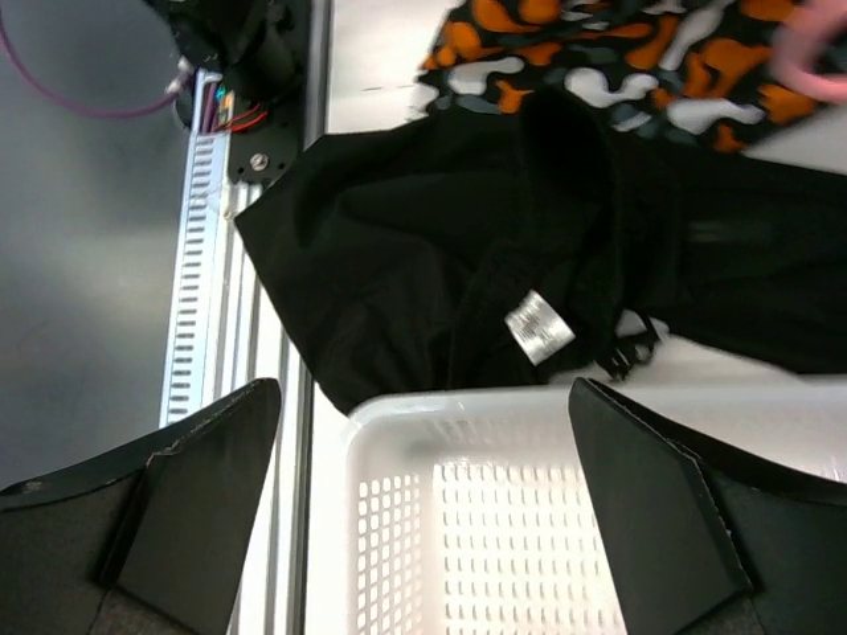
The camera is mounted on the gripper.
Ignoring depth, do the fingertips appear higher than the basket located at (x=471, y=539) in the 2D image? yes
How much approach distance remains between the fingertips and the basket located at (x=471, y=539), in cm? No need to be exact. 4
